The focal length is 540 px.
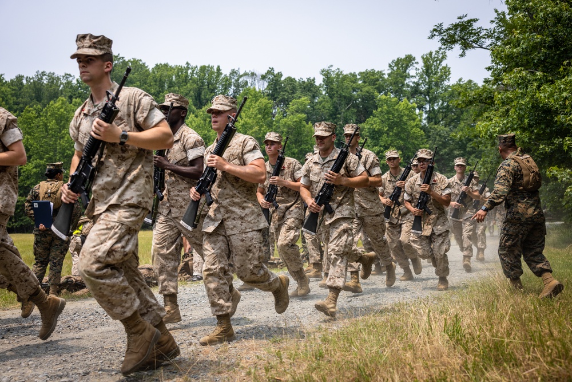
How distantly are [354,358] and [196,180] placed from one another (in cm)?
312

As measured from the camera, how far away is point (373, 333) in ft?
16.6

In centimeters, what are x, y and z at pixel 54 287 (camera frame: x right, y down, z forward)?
(-388, 161, 904)

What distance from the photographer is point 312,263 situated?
11.6 m

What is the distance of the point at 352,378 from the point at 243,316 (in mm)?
3455

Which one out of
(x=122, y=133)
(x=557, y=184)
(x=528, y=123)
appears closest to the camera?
(x=122, y=133)

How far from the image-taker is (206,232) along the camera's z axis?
580cm

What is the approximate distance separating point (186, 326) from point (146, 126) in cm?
306

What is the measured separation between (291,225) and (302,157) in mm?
40623

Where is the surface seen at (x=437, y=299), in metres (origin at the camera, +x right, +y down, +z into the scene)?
(2.09, 1.50, 7.48)

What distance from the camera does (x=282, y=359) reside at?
4785mm

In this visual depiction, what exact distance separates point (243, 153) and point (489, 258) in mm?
12160

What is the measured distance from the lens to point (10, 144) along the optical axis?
18.1 feet

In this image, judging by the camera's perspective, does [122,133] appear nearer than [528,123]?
Yes

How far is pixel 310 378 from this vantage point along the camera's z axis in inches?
156

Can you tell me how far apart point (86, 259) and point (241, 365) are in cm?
162

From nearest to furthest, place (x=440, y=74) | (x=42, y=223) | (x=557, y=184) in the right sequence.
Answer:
(x=42, y=223), (x=557, y=184), (x=440, y=74)

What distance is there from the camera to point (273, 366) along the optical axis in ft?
14.4

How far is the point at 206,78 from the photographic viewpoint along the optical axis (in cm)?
7512

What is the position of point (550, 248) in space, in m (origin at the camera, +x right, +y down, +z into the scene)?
(7.24, 1.58, 14.80)

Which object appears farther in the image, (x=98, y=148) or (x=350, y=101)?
(x=350, y=101)

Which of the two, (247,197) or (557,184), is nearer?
(247,197)

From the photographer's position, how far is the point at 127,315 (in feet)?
13.8
